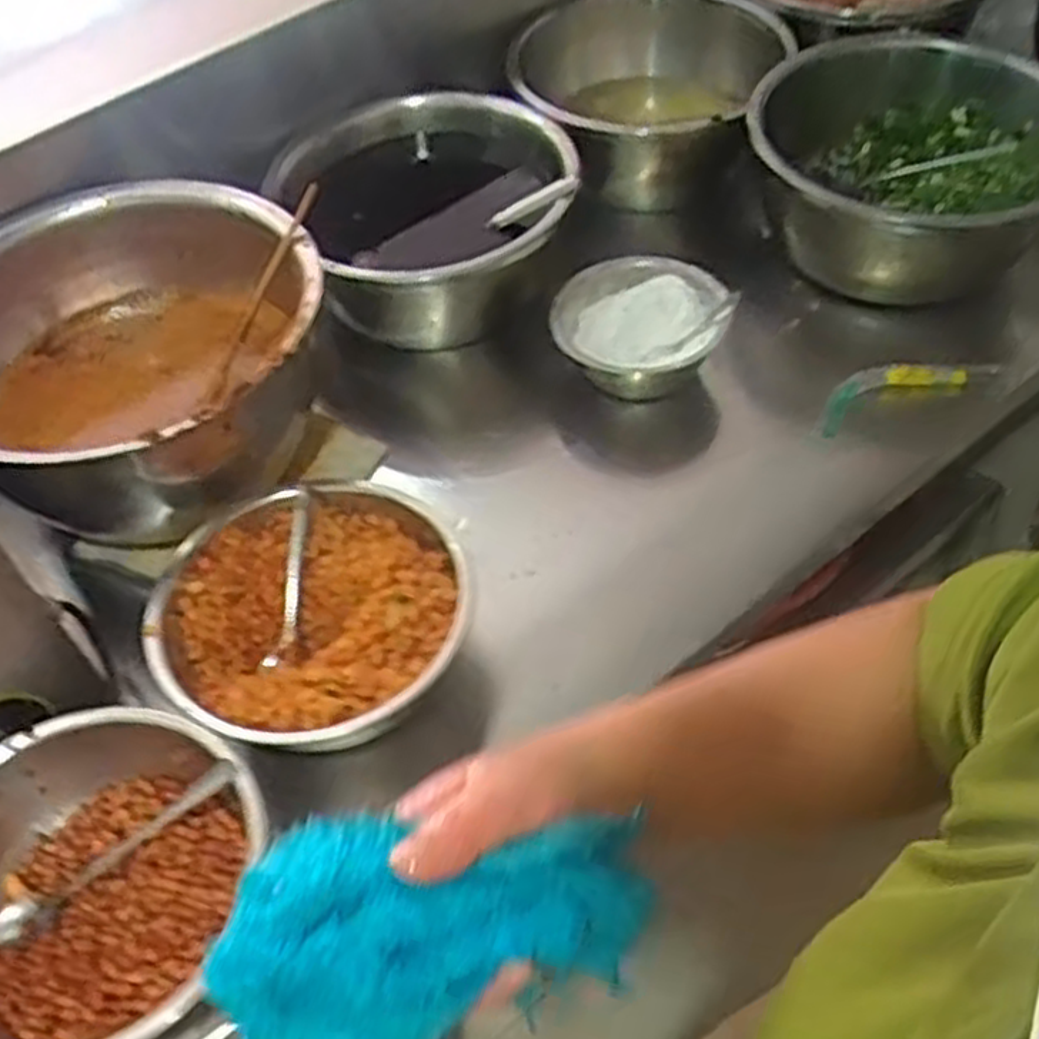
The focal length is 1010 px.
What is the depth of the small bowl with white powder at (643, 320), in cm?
85.9
